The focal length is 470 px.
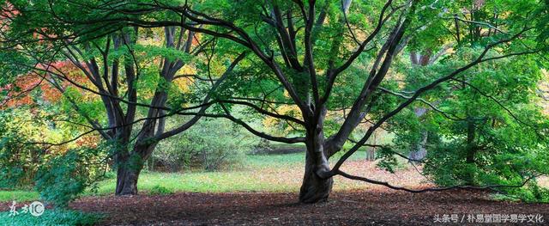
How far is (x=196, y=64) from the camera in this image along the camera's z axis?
10680 mm

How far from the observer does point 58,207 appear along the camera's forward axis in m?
5.74

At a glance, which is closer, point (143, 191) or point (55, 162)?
point (55, 162)

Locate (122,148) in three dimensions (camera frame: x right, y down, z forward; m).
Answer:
(-2.20, 0.51, 6.82)

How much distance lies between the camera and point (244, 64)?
10461 millimetres

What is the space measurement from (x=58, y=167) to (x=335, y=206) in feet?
13.3

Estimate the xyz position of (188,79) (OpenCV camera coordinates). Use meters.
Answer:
(-2.45, -0.95, 13.41)

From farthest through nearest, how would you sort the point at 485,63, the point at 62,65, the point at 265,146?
the point at 265,146, the point at 62,65, the point at 485,63

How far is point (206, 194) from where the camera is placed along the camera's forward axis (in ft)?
36.9

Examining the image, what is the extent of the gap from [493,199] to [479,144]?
4.14 ft

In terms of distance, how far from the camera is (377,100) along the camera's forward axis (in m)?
8.38

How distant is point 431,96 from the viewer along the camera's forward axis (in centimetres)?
992

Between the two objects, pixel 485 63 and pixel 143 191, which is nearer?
pixel 485 63

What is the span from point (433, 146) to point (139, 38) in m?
7.34

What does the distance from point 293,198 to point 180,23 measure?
17.1ft

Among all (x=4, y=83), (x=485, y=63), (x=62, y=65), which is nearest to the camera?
(x=4, y=83)

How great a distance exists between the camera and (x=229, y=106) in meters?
7.89

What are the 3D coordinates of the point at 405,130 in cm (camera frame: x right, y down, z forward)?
(245, 32, 884)

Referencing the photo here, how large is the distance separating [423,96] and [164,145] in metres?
12.7

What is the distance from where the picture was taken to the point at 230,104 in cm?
786

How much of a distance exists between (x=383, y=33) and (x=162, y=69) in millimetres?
5060

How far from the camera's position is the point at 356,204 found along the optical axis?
766 cm
